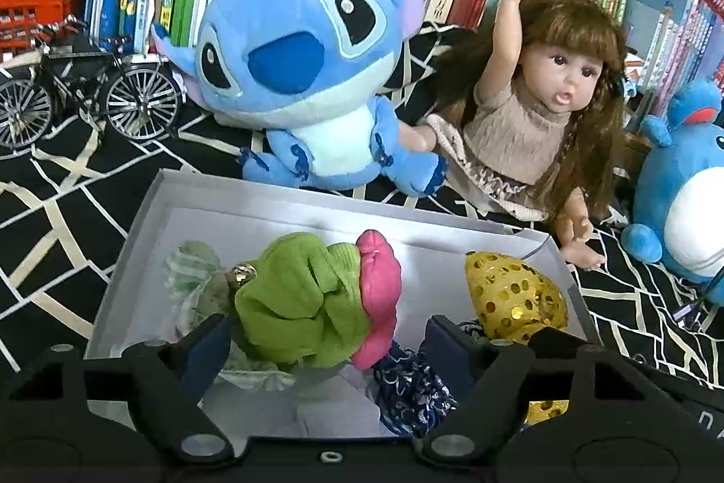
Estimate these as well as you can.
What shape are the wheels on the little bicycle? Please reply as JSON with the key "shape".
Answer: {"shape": "round"}
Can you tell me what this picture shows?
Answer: A black gripper is held over a shallow white box of colourful fabric items, with plush toys, a doll, a model bicycle and rows of books behind it.
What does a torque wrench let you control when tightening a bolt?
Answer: How much turning force is applied
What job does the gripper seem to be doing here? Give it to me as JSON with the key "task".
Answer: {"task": "picking up or sorting fabric items in a box"}
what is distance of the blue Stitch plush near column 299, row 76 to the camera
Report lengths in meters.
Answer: Approximately 0.252 meters.
